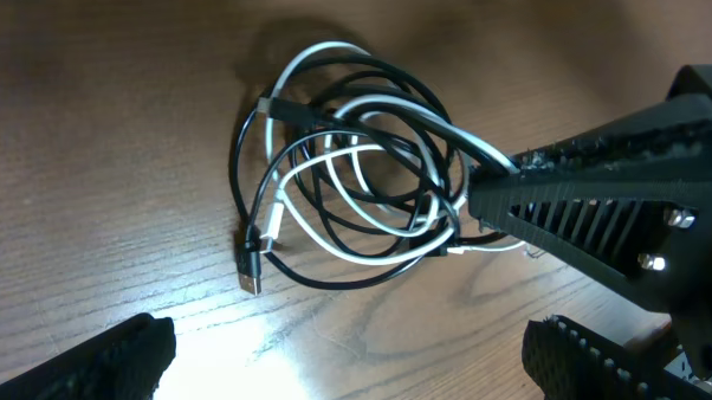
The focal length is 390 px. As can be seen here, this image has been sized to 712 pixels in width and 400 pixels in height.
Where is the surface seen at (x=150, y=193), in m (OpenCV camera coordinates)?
(-0.104, -0.003, 0.193)

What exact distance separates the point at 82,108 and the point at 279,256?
0.123 m

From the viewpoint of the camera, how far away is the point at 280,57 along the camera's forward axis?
0.217 metres

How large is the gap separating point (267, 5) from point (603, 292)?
396 millimetres

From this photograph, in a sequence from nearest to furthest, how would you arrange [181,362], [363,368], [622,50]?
[181,362]
[363,368]
[622,50]

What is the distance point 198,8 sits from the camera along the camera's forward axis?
0.196 metres

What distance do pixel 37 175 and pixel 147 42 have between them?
8.0 cm

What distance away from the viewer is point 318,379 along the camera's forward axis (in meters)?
0.245

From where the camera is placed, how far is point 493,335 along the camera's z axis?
1.032 ft

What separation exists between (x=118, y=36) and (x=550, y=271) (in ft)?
1.172

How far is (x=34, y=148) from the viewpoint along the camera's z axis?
0.170 metres

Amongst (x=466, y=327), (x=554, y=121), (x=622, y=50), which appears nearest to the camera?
(x=466, y=327)

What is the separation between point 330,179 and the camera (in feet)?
0.746

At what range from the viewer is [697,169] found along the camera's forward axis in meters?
0.106

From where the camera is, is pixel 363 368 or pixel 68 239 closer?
pixel 68 239

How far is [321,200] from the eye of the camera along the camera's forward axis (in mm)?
230

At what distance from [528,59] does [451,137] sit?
0.687ft

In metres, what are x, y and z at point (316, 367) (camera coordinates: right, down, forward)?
(-0.025, 0.107, 0.244)

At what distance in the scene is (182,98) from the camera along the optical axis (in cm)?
19.6

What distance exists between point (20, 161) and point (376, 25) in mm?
202

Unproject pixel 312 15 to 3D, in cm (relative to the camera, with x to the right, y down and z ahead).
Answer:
(-2.5, -10.7, 22.4)

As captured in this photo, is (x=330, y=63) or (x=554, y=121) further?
(x=554, y=121)

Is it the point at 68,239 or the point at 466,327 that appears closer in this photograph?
the point at 68,239
